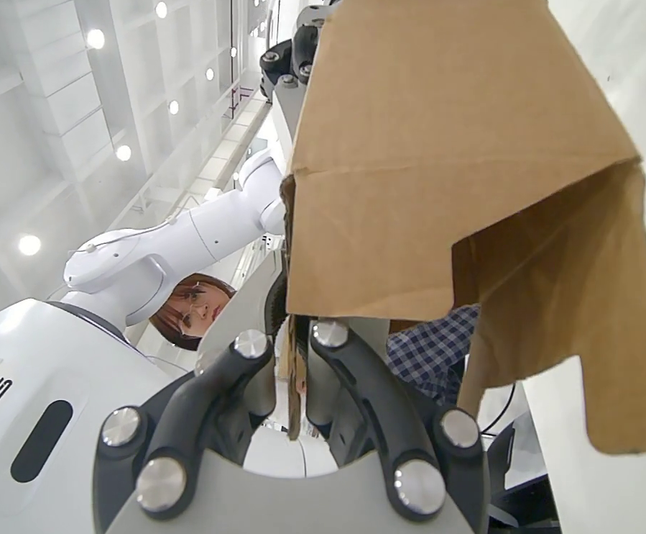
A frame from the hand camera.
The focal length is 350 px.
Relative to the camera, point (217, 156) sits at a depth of 620.7 cm.
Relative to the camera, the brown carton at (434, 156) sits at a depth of 7.7 cm.
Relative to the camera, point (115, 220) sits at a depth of 469.3 cm.
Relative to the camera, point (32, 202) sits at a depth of 374.0 cm.
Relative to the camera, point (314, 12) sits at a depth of 18.2 cm.
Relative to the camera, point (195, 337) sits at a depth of 83.8 cm.
